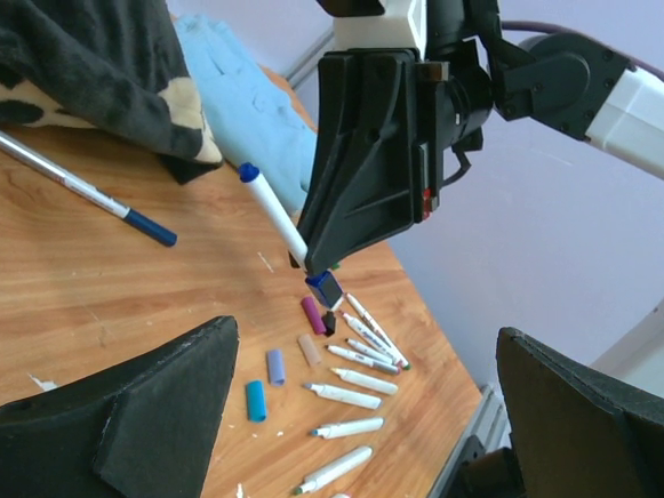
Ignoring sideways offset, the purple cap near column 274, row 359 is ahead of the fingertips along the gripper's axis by 10.9 centimetres.
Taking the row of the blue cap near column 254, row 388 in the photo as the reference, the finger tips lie above it.
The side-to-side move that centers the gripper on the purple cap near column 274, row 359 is 8.1 centimetres left.
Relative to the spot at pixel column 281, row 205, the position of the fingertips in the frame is lower.
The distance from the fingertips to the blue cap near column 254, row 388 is 22.5 centimetres.
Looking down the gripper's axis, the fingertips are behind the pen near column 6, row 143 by 16.7 centimetres.
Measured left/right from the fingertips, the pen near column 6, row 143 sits 24.0 centimetres left.
